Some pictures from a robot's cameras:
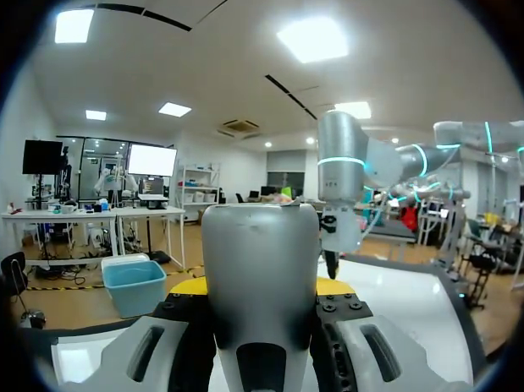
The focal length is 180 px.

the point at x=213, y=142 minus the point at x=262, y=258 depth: 501.1 cm.
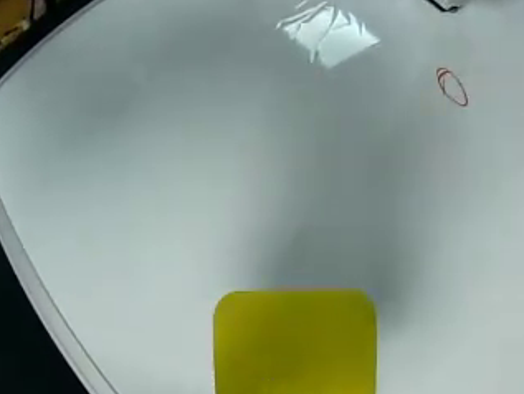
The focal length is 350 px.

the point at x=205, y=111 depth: 24.5 cm.
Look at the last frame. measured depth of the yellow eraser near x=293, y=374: 8.7 cm.
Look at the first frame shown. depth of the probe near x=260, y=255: 6.5 cm.
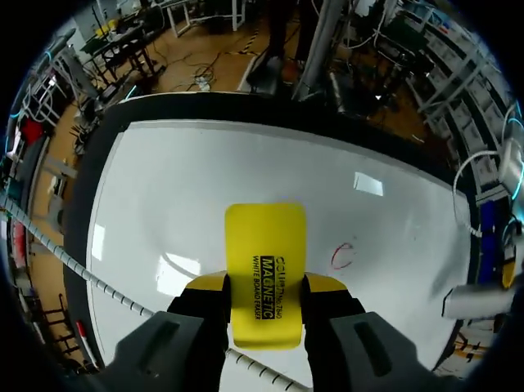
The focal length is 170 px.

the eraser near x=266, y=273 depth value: 9.0 cm.
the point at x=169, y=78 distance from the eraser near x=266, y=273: 200.6 cm.
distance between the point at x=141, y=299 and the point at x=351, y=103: 119.8 cm.
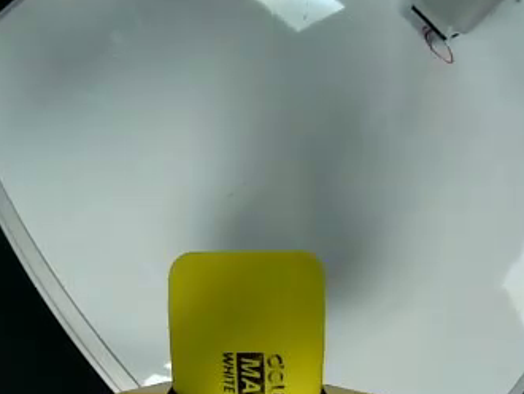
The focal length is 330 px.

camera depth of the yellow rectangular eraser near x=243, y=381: 8.6 cm.
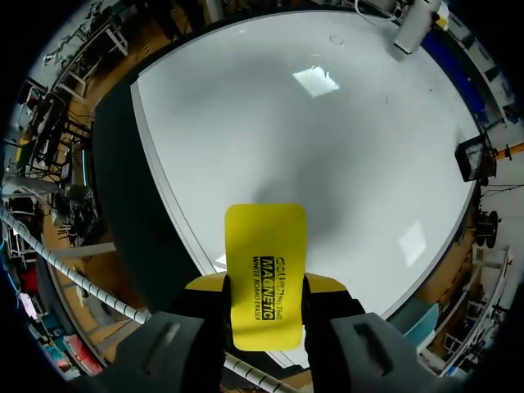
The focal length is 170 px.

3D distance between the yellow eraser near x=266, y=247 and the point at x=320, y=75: 24.1 cm.
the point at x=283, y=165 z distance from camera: 18.0 cm.
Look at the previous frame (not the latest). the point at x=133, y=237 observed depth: 19.0 cm.
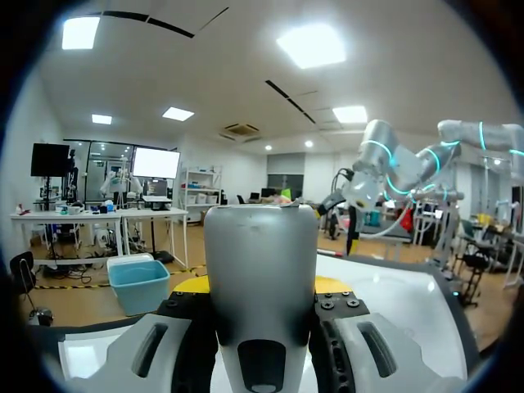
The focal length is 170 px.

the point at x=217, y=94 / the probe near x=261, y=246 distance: 310.1 cm.
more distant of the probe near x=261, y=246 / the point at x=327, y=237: The point at x=327, y=237.
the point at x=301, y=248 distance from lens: 7.0 cm.
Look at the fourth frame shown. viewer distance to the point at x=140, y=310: 18.1 cm.
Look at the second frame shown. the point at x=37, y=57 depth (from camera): 28.8 cm.
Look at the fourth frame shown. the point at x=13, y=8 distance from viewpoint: 23.0 cm.
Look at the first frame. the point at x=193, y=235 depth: 342.2 cm.
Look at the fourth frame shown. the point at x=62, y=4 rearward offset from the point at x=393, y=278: 3.7 cm.
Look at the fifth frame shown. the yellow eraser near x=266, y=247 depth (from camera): 9.3 cm.
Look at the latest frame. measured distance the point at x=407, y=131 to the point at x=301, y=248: 430.9 cm.
